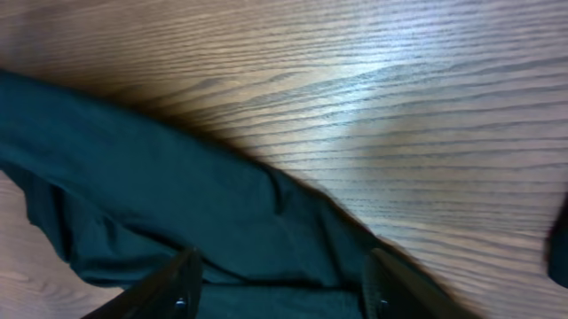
In this image, the depth of the point at [115, 254] is roughly 352 millimetres.
Given the point at [493, 304] and the point at [500, 69], the farther one from the lens is the point at [493, 304].
The depth gap between the point at [366, 110] and the farther point at [199, 119] is 57 millimetres.
The point at [199, 119] and the point at [500, 69] are 243 millimetres apart.
The point at [356, 264] has a depth from the camera of 243 millimetres.
The camera sees the point at [398, 248] at a depth of 236 millimetres.
The 3D distance between the point at [356, 264] and the point at [115, 254] comes to 290 millimetres.
